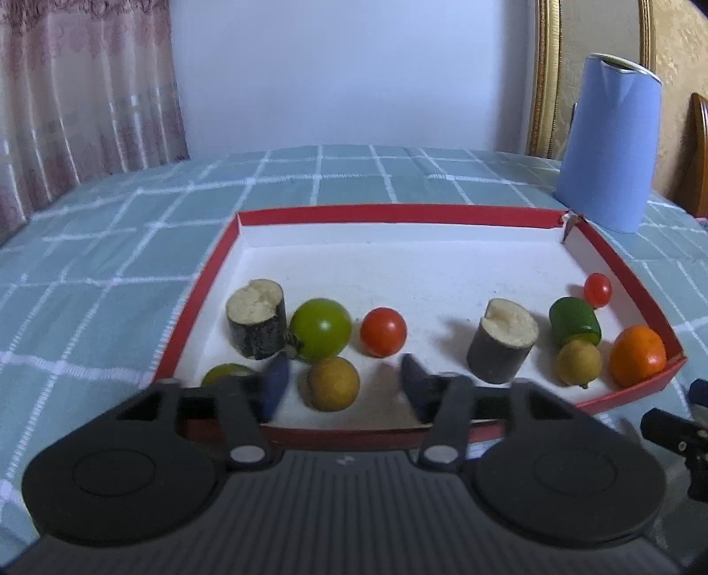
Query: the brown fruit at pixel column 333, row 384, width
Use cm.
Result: 2.5 cm.
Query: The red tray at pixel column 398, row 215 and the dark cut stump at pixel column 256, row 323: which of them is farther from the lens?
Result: The red tray.
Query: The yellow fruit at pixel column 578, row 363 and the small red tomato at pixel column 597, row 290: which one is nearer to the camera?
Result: The yellow fruit.
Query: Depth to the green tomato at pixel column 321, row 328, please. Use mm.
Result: 166 mm.
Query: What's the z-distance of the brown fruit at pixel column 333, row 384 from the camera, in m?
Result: 0.145 m.
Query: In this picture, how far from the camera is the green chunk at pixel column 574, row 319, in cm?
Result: 16.8 cm.
